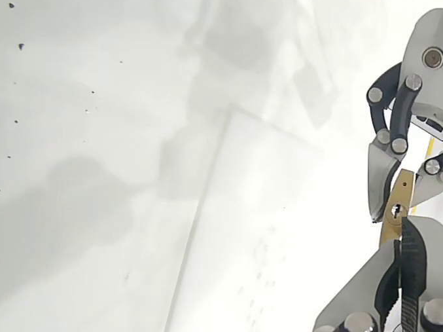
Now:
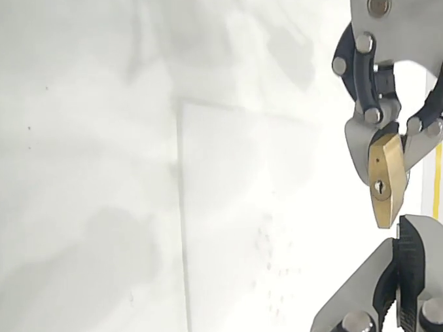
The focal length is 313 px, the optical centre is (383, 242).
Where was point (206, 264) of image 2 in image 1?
[204, 260]
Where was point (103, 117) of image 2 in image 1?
[157, 98]
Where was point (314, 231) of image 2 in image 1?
[307, 252]
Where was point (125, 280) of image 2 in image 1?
[125, 256]
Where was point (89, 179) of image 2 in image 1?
[125, 150]
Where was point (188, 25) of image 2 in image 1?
[254, 41]
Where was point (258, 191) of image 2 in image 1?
[270, 202]
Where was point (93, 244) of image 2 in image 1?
[108, 213]
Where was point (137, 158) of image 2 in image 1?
[175, 144]
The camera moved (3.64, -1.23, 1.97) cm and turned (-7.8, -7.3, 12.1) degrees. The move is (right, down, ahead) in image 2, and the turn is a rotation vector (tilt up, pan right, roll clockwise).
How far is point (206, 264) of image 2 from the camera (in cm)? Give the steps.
In image 1: (204, 260)
Lens distortion: too large to triangulate
Depth by eye ≈ 26.8 cm
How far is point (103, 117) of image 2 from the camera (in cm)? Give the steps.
In image 1: (157, 98)
Lens distortion: too large to triangulate
Depth by eye ≈ 19.3 cm
